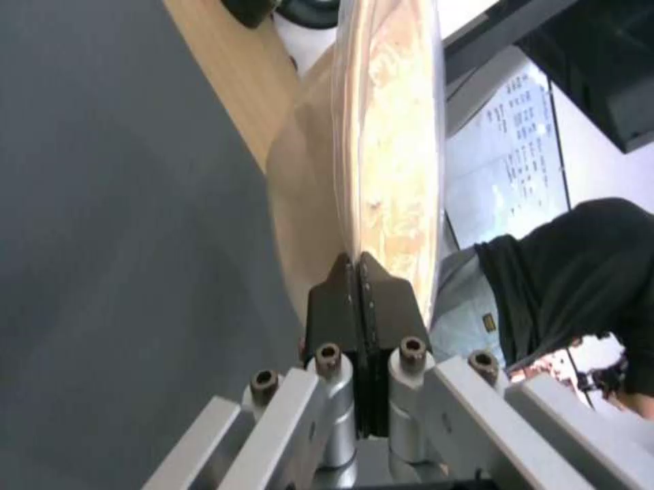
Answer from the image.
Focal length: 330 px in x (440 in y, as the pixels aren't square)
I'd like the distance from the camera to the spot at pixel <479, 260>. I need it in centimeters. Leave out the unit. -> 121.2
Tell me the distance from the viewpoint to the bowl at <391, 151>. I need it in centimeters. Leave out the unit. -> 19.0
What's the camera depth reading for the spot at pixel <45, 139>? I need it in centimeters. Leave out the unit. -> 14.5
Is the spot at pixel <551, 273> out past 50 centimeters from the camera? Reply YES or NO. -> YES
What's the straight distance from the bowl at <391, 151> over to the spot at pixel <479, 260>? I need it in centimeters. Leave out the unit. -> 115.1
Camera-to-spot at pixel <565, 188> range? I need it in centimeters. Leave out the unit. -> 251.0
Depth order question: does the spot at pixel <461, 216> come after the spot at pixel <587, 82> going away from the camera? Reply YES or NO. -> YES
